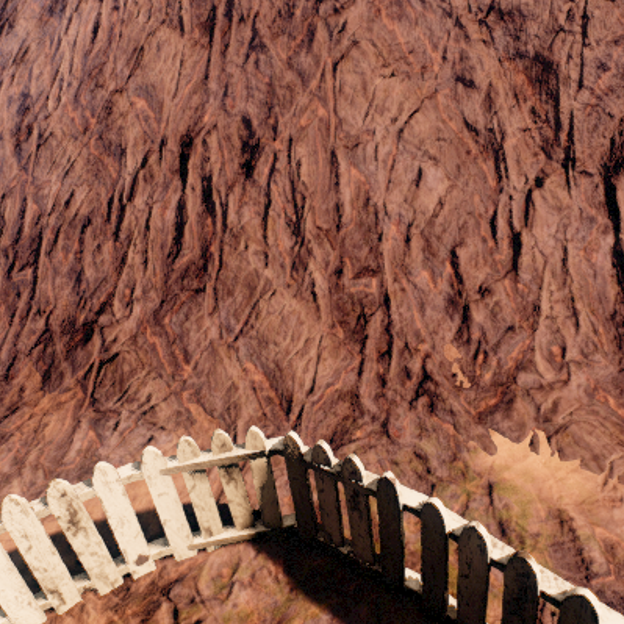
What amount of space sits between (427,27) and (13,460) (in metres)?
5.66

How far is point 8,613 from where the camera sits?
315 centimetres

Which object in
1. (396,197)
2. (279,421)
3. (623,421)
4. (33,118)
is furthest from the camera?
(33,118)

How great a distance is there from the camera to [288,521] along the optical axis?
3580 mm

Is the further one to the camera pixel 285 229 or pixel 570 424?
pixel 285 229

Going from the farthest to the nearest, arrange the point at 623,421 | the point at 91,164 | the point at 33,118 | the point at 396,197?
the point at 33,118, the point at 91,164, the point at 396,197, the point at 623,421

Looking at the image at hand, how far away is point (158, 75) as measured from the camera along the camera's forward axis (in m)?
6.00

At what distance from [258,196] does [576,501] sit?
385 cm

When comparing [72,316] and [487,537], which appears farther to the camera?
[72,316]

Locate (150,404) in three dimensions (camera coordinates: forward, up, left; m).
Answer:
(4.85, -0.88, 1.54)

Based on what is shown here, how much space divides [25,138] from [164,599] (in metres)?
6.41

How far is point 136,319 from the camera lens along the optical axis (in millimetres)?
5301

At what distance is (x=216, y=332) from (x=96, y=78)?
13.3 feet

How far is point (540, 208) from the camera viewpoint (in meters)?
4.49

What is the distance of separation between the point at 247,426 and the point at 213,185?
257 centimetres

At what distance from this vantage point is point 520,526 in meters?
3.41

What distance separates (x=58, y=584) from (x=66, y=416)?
6.73 feet

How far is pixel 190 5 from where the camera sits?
5945 millimetres

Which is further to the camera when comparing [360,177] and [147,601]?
[360,177]

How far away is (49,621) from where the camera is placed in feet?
10.9

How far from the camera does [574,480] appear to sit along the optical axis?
3618mm

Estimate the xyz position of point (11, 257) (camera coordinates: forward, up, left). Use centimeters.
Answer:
(635, 69, 374)

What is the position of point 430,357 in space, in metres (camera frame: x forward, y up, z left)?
(4.40, -0.40, -1.06)
